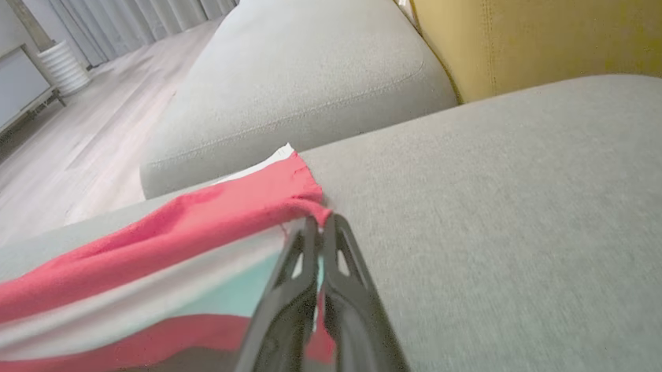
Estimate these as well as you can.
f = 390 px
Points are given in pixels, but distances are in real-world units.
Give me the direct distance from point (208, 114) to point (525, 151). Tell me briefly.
The distance separating point (208, 114) and point (525, 151) is roughly 20.7 inches.

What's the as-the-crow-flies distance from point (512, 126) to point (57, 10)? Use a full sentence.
In the real scene, point (512, 126) and point (57, 10) are separated by 175.3 inches, point to point.

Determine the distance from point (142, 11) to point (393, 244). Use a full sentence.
A straight line from point (142, 11) to point (393, 244) would be 162.3 inches long.

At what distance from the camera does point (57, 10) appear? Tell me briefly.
By my estimate, point (57, 10) is 138.0 inches from the camera.

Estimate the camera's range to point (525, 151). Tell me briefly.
Along the camera's viewing axis, point (525, 151) is 12.6 inches out.

